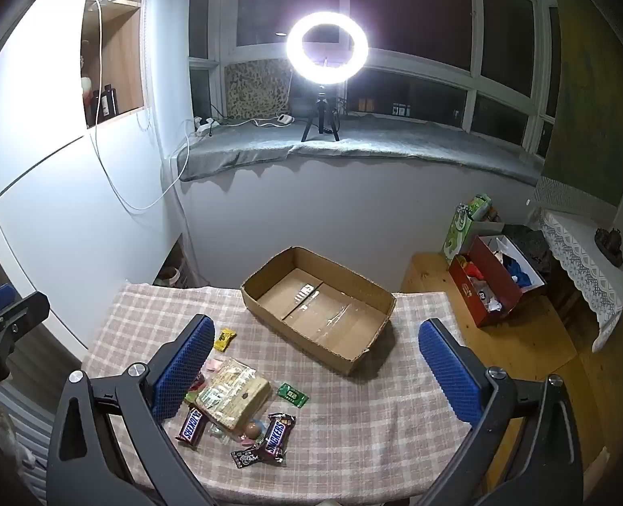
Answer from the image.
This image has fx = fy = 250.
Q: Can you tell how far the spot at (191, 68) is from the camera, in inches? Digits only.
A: 32.6
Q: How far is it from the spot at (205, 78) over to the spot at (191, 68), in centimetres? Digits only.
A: 24.9
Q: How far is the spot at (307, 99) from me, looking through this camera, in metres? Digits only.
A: 1.130
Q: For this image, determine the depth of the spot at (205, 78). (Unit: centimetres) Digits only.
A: 104.8
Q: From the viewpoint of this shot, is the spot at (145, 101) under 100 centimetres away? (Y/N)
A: Y
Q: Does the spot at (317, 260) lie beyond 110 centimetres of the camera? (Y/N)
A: N
